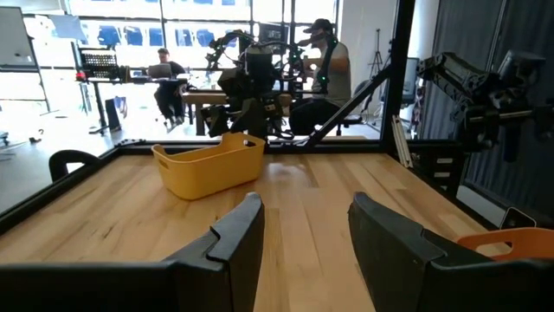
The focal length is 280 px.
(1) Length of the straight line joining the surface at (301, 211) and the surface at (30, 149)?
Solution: approximately 413 cm
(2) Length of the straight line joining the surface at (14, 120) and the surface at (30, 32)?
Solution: approximately 118 cm
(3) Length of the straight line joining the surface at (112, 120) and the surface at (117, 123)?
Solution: approximately 7 cm
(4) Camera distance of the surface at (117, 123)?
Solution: approximately 382 cm
